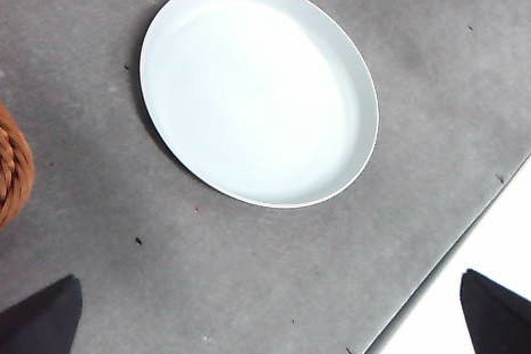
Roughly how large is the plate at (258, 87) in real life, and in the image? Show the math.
True span ≈ 18.7 cm
Opposite edges: (168, 2), (350, 183)
Span in pixels = √((350 - 168)² + (183 - 2)²) = 257 px
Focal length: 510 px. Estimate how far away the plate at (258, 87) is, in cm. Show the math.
Depth = focal length · true span / span in pixels = 510 · 18.7 / 257 = 37.1 cm
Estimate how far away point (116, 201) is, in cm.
32.4
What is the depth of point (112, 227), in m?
0.318
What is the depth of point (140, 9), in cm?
38.1
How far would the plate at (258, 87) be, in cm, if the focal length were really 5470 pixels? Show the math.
Depth = focal length · true span / span in pixels = 5470 · 18.7 / 257 = 398.0 cm
